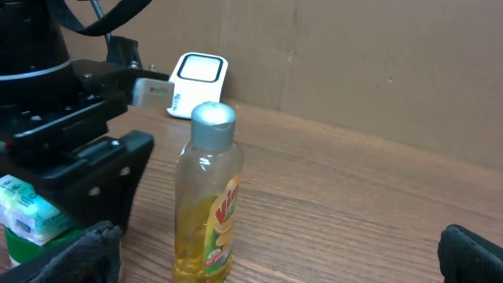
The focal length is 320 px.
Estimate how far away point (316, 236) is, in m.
0.358
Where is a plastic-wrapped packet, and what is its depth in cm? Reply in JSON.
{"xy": [20, 208], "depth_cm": 18.2}
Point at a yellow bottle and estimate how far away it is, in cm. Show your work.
Location: (207, 179)
Endpoints: (176, 195), (235, 202)
Size in pixels = sqrt((235 - 176)^2 + (202 - 195)^2) = 59 px
True size: about 4.3 cm
Distance = focal length * true size / size in pixels = 320 * 4.3 / 59 = 23.3 cm
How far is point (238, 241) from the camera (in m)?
0.332
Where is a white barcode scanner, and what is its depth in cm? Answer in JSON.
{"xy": [198, 74], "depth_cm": 56.3}
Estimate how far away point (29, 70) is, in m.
0.167
